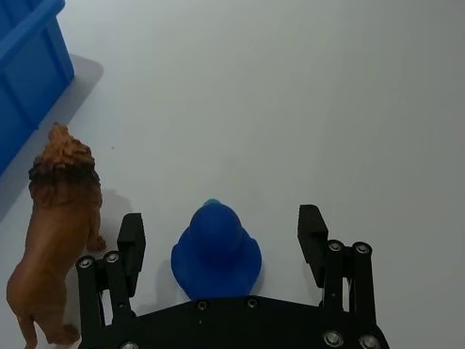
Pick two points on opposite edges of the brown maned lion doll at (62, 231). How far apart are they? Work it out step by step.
Actual span ≈ 8.5 cm
Edges: (43, 331), (80, 142)
Apparent span = √((80 - 43)² + (331 - 142)²) = 193 px
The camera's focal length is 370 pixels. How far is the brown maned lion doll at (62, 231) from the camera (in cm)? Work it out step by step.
Distance from the camera = focal length × actual span / apparent span = 370 × 8.5 / 193 = 16.3 cm
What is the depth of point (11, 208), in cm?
22.8
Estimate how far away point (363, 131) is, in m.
0.268
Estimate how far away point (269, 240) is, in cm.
21.8
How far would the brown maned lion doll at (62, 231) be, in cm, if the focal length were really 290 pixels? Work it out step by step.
Distance from the camera = focal length × actual span / apparent span = 290 × 8.5 / 193 = 12.8 cm
